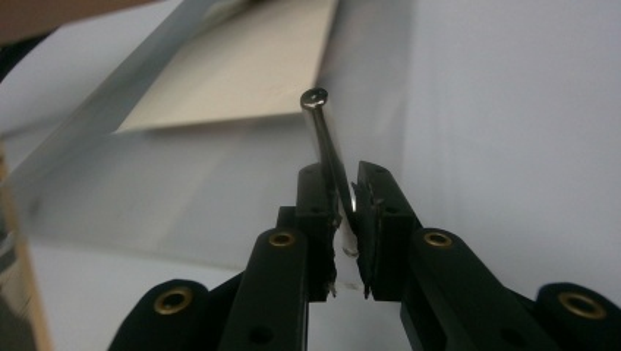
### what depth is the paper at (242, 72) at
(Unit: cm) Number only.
26

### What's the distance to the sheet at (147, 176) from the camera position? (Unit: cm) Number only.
22

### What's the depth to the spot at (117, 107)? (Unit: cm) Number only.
28

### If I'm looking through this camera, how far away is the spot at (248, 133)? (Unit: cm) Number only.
22

